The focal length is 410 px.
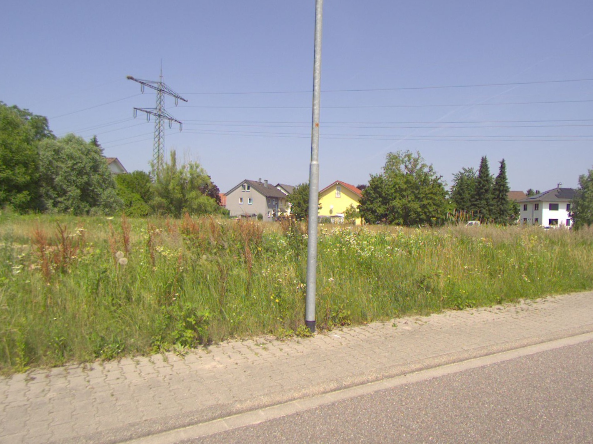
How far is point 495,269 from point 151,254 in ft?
20.5

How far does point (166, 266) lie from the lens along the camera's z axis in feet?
16.5

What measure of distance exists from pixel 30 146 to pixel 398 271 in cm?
3806

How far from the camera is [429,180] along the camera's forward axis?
211 ft

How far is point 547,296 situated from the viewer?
7227mm

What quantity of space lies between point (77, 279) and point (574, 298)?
25.3 feet

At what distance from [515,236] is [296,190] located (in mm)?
62405

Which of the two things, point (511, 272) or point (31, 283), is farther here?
point (511, 272)

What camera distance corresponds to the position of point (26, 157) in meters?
34.2

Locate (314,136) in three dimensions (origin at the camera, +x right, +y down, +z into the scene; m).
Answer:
(0.21, -0.98, 4.89)

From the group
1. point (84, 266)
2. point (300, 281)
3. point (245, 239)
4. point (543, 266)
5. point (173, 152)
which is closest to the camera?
point (84, 266)

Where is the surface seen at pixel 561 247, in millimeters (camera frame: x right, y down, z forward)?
(6155, 579, 9808)

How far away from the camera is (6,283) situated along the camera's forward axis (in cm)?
469

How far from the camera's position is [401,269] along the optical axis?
6633 millimetres

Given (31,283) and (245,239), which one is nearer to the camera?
(31,283)

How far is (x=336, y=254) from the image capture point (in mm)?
7187

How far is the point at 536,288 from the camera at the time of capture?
7.71 meters

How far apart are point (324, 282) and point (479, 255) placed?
3.78 meters

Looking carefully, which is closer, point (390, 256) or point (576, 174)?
point (390, 256)

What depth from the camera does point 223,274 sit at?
505cm

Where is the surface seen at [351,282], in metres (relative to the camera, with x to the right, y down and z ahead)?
(0.84, 0.91, 6.44)

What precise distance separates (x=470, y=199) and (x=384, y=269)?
77115mm

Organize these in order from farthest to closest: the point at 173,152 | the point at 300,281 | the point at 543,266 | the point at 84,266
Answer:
1. the point at 173,152
2. the point at 543,266
3. the point at 300,281
4. the point at 84,266
